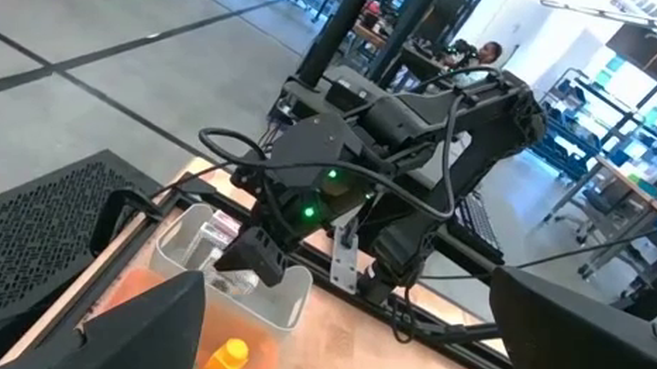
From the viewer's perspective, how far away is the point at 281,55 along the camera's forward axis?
5.10 meters

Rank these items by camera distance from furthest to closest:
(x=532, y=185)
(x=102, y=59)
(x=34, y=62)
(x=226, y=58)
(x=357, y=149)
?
(x=532, y=185) → (x=226, y=58) → (x=102, y=59) → (x=34, y=62) → (x=357, y=149)

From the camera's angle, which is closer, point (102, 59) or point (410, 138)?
point (410, 138)

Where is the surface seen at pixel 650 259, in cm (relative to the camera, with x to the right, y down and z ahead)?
(303.8, 71.7, 441.8)

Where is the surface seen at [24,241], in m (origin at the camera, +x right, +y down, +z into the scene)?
(-0.578, 0.108, 0.830)

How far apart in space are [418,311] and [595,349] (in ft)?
2.59

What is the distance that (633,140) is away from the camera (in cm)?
481.2

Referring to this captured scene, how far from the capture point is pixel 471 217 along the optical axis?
45.33 inches

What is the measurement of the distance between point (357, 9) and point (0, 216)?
0.88 meters

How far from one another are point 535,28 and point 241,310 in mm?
5298

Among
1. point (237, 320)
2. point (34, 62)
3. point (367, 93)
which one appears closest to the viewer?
point (237, 320)

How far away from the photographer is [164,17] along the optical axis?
409.4 cm

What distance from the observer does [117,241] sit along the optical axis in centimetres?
56.9

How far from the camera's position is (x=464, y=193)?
686 mm

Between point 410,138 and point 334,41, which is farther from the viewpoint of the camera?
point 334,41

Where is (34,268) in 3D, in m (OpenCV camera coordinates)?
(-0.539, 0.154, 0.799)

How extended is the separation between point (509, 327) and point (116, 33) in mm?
3717

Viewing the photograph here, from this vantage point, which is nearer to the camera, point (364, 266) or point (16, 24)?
point (364, 266)

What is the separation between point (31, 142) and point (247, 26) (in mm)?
3752

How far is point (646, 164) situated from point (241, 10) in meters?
4.60

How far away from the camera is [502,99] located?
0.54 metres

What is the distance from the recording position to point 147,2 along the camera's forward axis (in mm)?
4138

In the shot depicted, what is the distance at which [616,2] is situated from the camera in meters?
4.57
